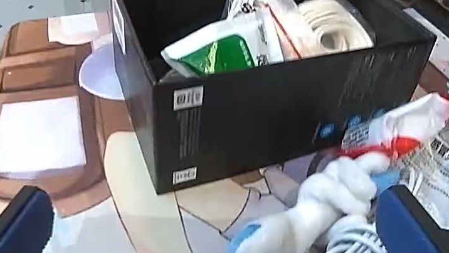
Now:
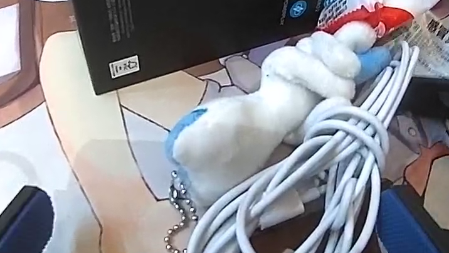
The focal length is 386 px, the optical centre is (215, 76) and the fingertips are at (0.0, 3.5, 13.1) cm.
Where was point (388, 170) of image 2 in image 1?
out of view
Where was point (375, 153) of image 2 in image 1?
out of view
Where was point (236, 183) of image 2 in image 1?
out of view
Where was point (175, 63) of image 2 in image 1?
[223, 172]
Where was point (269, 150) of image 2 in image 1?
[303, 252]
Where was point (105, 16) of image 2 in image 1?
[177, 138]
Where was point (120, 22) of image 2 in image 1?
[188, 144]
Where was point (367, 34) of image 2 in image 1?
[383, 162]
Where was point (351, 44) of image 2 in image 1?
[369, 170]
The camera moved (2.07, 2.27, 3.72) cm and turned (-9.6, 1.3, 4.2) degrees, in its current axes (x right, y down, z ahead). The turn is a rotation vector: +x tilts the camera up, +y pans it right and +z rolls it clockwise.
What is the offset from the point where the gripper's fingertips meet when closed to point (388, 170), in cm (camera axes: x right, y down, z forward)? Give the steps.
In image 1: out of view, so can't triangulate
Estimated depth ≈ 14.4 cm
Right of the camera ≈ 7.1 cm
Down from the camera ≈ 3.9 cm
From the fingertips = (right, down, depth) - fingertips = (7.1, 3.9, 14.4) - (0.0, 3.5, 13.1) = (7.1, 0.4, 1.3) cm
Would closing now pinch that exact spot? no
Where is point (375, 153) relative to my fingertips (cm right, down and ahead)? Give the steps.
In image 1: out of view, so can't triangulate
Estimated depth ≈ 11.4 cm
Right of the camera ≈ 5.1 cm
Down from the camera ≈ 2.4 cm
From the fingertips = (right, down, depth) - fingertips = (5.1, 2.4, 11.4) - (0.0, 3.5, 13.1) = (5.1, -1.1, -1.7) cm
Would closing now pinch that exact spot? no
